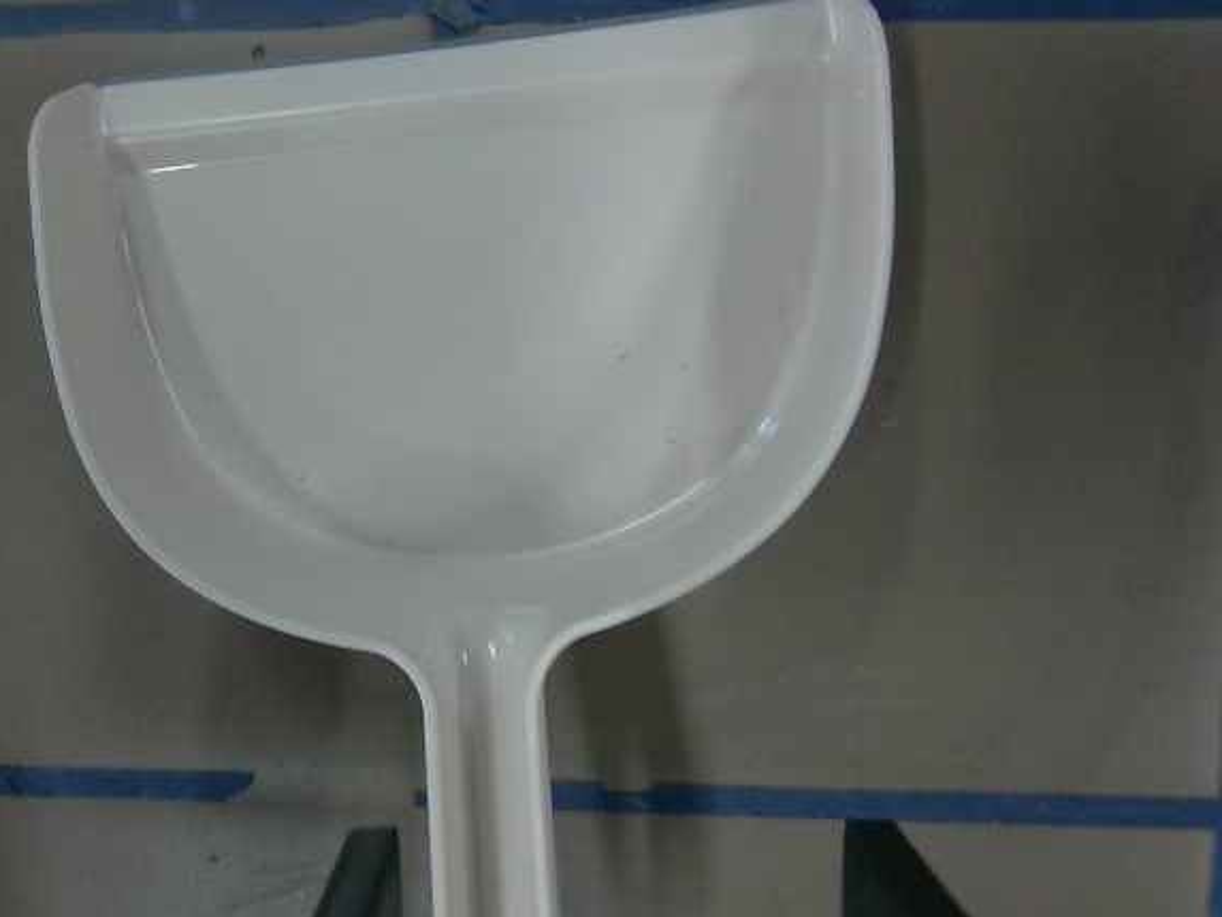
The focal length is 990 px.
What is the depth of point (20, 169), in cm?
31.2
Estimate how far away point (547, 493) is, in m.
0.31
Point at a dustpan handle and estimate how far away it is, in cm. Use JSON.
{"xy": [493, 890], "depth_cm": 24.3}
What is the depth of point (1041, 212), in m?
0.30
